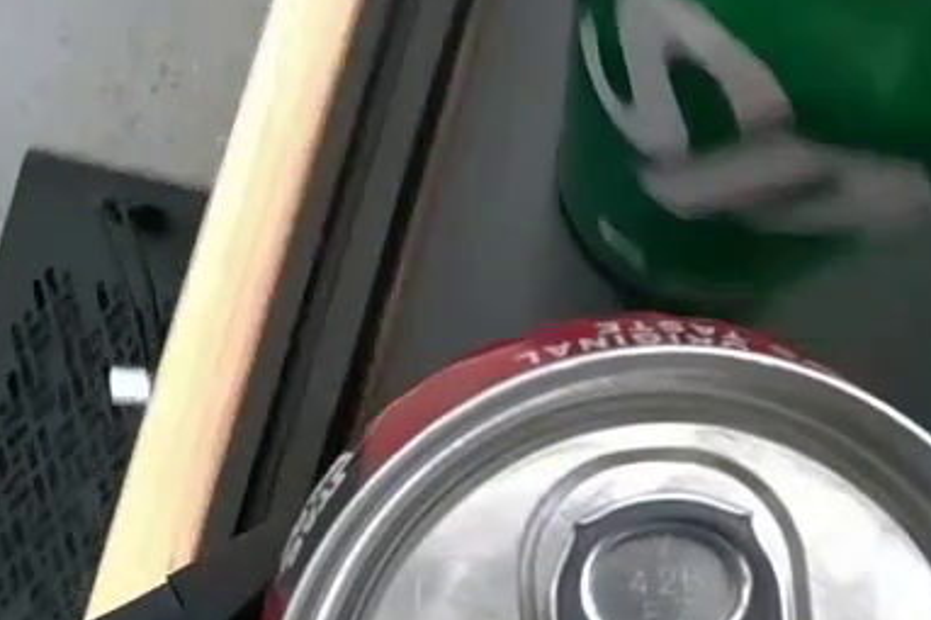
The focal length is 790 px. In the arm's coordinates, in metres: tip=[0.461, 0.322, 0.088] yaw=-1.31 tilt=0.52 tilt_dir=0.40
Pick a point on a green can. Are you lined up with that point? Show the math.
Green can: at (803, 74)
Spot straight below the gripper: (600, 531)
Error right in the picture ≈ 0.018 m
Error up in the picture ≈ 0.039 m
Picture right, in the arm's axes = (cos(yaw), sin(yaw)) = (cos(-1.31), sin(-1.31)) = (0.258, -0.966)
Picture up, in the arm's axes = (-sin(yaw), cos(yaw)) = (0.966, 0.258)
Move = error right × picture right + error up × picture up = 0.018 × (0.258, -0.966) + 0.039 × (0.966, 0.258) = (0.042, -0.007) m
New position = tip + move = (0.461, 0.322) + (0.042, -0.007) = (0.503, 0.315) m
Distance to move = √(0.042² + (-0.007)²) = 0.043 m
Lined up (within 0.02 m)? 0.043 ≥ 0.02, so no
